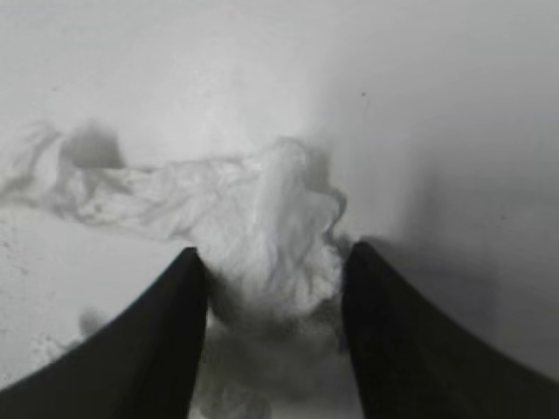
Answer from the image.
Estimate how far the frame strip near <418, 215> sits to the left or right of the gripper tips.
This image doesn't seem to have a frame strip in it.
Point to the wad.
<262, 227>
